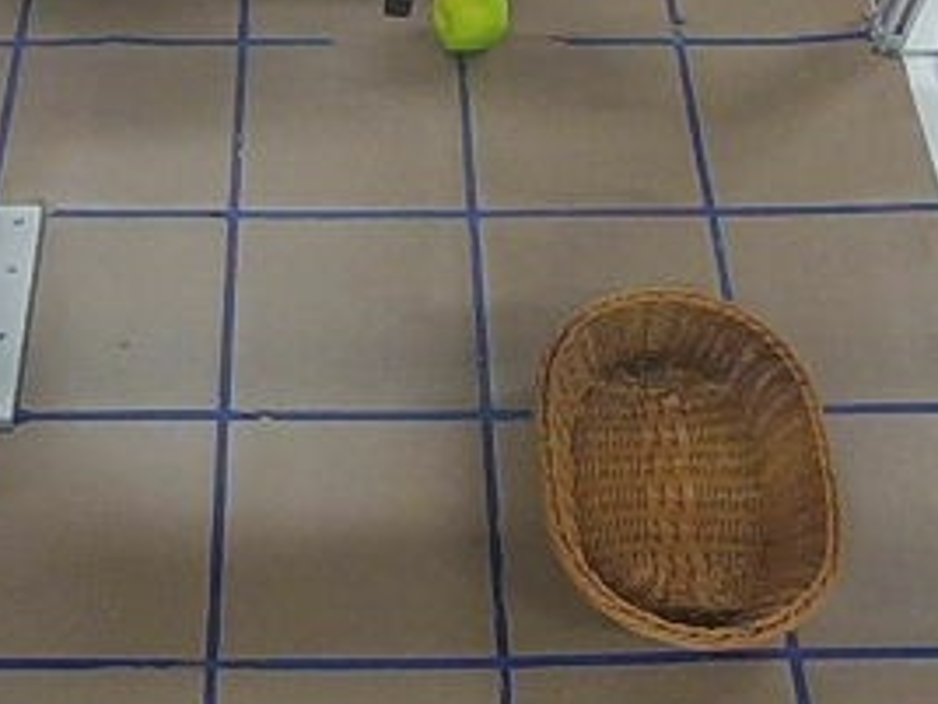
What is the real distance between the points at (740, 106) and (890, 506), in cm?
48.9
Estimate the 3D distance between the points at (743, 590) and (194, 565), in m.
0.463
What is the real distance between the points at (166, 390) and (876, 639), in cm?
65.4
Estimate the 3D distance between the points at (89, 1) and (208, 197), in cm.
32.8
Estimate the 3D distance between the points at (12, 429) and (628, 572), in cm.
56.4
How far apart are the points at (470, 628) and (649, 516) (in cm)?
18.5
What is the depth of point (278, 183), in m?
1.320
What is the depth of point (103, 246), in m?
1.282
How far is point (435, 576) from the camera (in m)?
1.103
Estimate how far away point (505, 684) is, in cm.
105.5
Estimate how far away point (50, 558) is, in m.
1.116
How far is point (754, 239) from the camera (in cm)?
127.9
